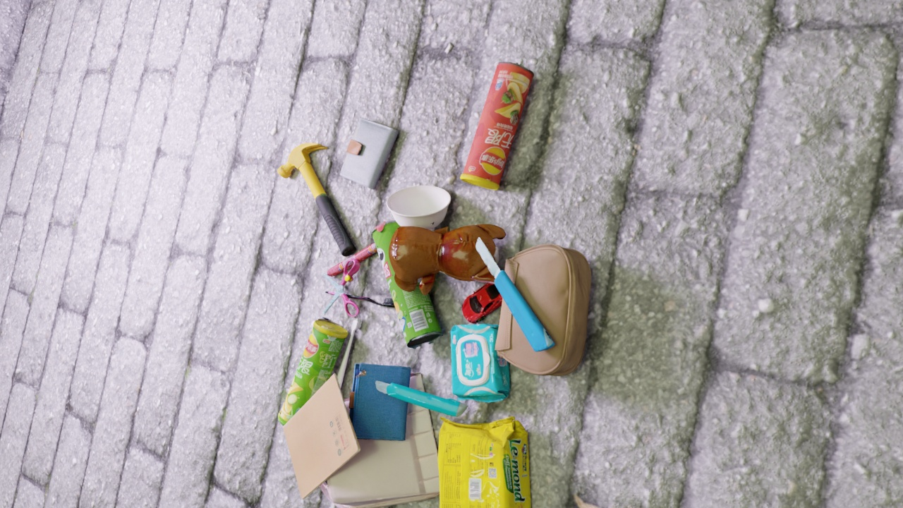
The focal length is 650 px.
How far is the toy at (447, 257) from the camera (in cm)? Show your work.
Edges: (390, 240), (504, 237)
Physical size ~ 19.7 cm
Size in the image = sqrt((504 - 390)**2 + (240 - 237)**2) = 114 px
Distance from the camera = focal length * physical size / size in the image = 650 * 19.7 / 114 = 112.3 cm
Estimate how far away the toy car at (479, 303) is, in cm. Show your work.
Edges: (463, 316), (498, 291)
Physical size ~ 7.4 cm
Size in the image = sqrt((498 - 463)**2 + (316 - 291)**2) = 43 px
Distance from the camera = focal length * physical size / size in the image = 650 * 7.4 / 43 = 111.9 cm
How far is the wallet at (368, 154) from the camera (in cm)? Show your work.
Edges: (379, 123), (356, 182)
Physical size ~ 13.0 cm
Size in the image = sqrt((379 - 356)**2 + (182 - 123)**2) = 63 px
Distance from the camera = focal length * physical size / size in the image = 650 * 13.0 / 63 = 134.1 cm
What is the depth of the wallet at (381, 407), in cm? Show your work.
Edges: (379, 364), (379, 439)
Physical size ~ 13.4 cm
Size in the image = 439 - 364 = 75 px
Distance from the camera = focal length * physical size / size in the image = 650 * 13.4 / 75 = 116.1 cm
